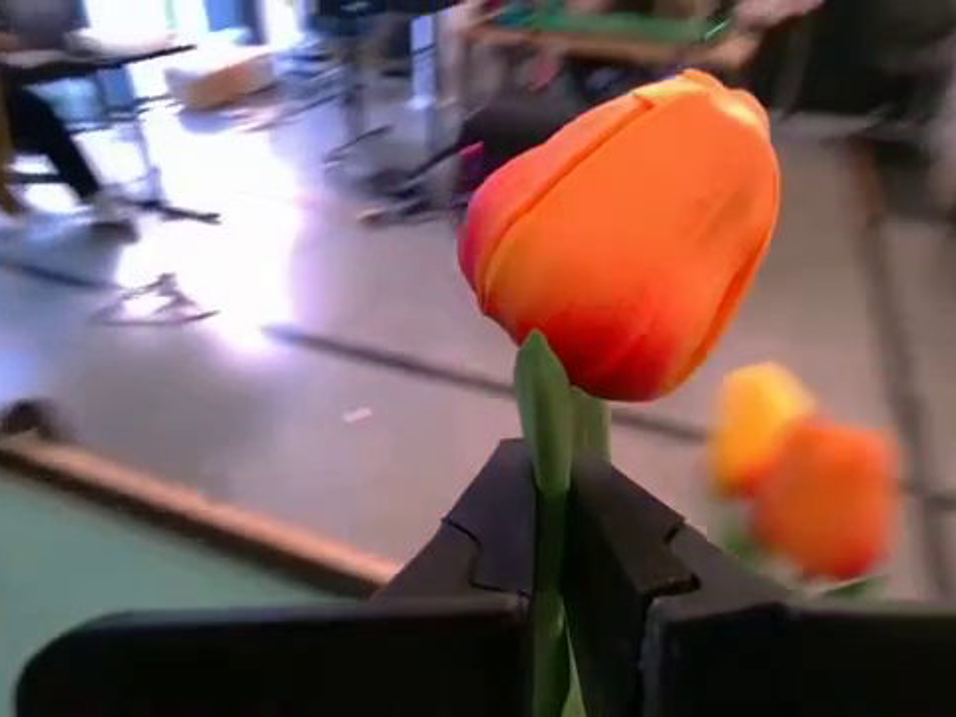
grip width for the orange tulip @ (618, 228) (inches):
1.6
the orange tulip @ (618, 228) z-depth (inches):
3.8
